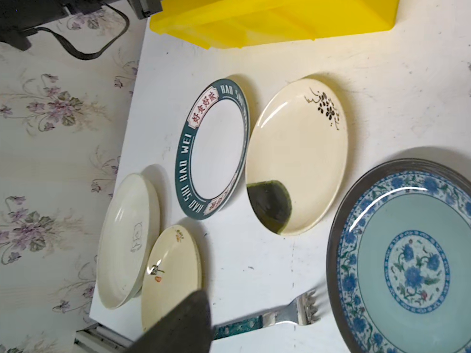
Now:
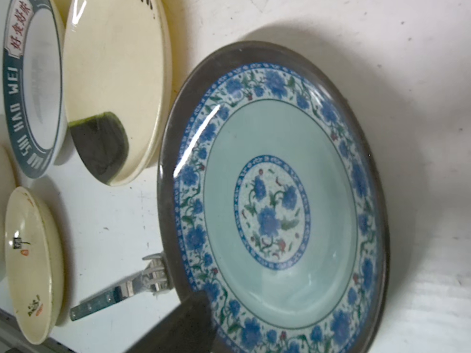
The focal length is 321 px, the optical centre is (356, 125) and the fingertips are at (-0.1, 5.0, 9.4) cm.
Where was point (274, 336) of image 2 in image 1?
out of view
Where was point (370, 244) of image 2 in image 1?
out of view
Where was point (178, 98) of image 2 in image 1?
[353, 183]
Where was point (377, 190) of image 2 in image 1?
out of view
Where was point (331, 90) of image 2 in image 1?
out of view
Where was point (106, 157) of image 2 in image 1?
[273, 213]
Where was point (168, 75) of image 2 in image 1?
[343, 165]
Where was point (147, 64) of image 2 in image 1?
[320, 154]
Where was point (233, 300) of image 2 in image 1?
[376, 333]
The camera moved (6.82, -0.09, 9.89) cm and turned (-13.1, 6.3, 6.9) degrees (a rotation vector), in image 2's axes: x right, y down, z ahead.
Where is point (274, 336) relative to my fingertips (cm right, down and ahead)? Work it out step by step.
Same point in image 1: out of view, so can't triangulate
Depth ~ 15.7 cm
Right of the camera ~ -4.0 cm
Down from the camera ~ 9.7 cm
From the fingertips = (right, down, depth) - fingertips = (-4.0, 9.7, 15.7) - (-0.1, 5.0, 9.4) = (-3.9, 4.7, 6.3) cm
Between the fingers? no
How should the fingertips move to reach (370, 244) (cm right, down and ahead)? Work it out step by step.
Same point in image 1: out of view, so can't triangulate
Depth ~ 12.3 cm
Right of the camera ~ 0.5 cm
Down from the camera ~ 4.3 cm
From the fingertips = (right, down, depth) - fingertips = (0.5, 4.3, 12.3) - (-0.1, 5.0, 9.4) = (0.6, -0.7, 2.9) cm
Between the fingers? no
